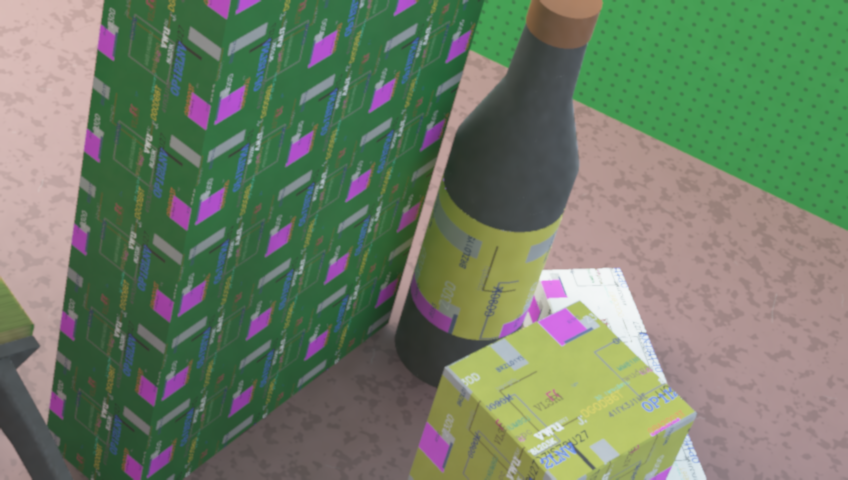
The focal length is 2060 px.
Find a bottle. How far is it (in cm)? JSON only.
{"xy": [499, 198], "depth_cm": 94.0}
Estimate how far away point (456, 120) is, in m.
1.180
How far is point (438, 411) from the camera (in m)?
0.787
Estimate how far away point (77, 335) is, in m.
0.895
